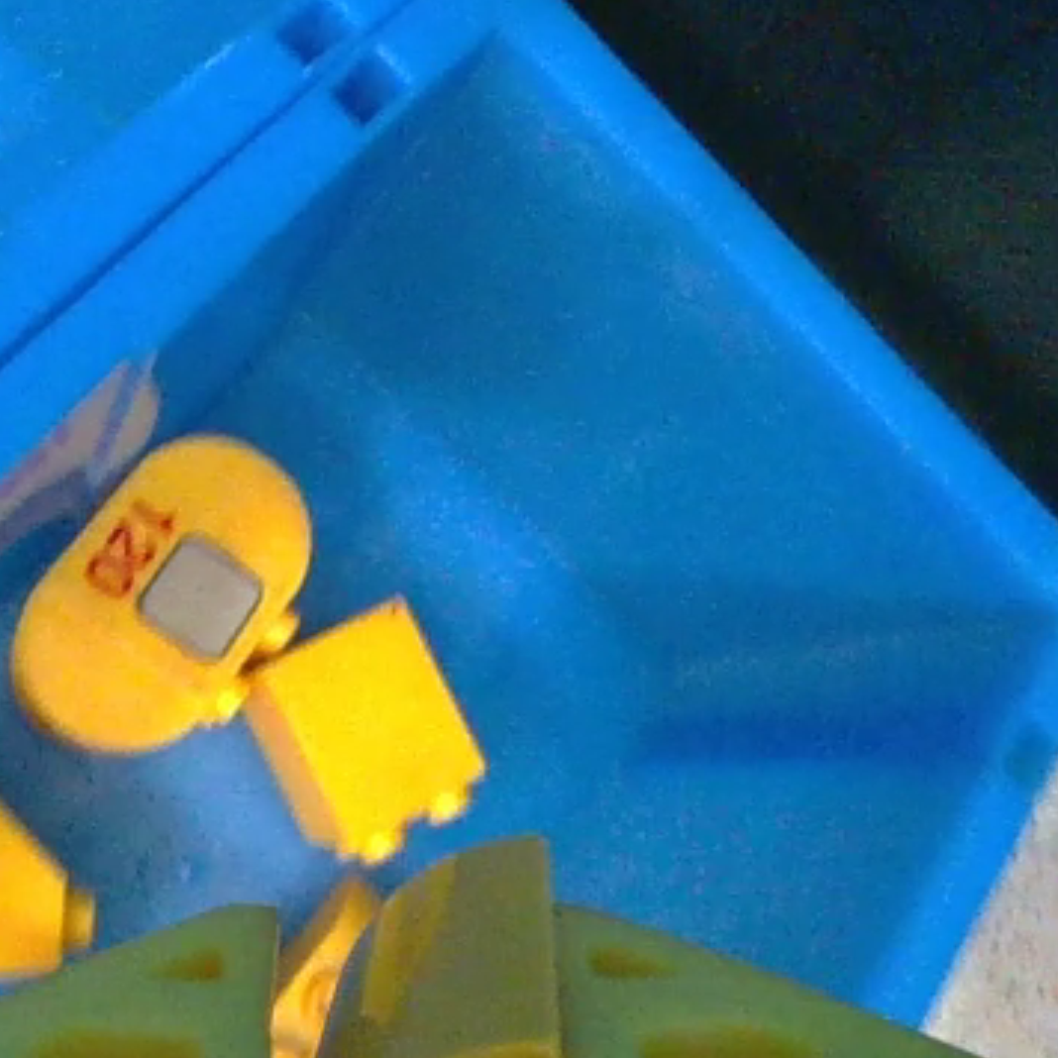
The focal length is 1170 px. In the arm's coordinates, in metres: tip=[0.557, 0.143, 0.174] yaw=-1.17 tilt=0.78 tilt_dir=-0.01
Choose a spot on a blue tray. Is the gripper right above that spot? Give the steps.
Blue tray: pixel (768, 640)
Spot straight below the gripper: (130, 879)
Offset right in the picture: about 0.120 m
Offset up in the picture: about 0.047 m
Picture right, in the arm's axes = (cos(yaw), sin(yaw)) = (cos(-1.17), sin(-1.17)) = (0.390, -0.921)
Picture up, in the arm's axes = (-sin(yaw), cos(yaw)) = (0.921, 0.390)
Move = offset right * picture right + offset up * picture up = 0.120 * (0.390, -0.921) + 0.047 * (0.921, 0.390) = (0.090, -0.092) m
New position = tip + move = (0.557, 0.143) + (0.090, -0.092) = (0.647, 0.051) m
Length of the move = sqrt(0.090^2 + (-0.092)^2) = 0.129 m
Lined up (within 0.02 m)? 0.129 >= 0.02, so no
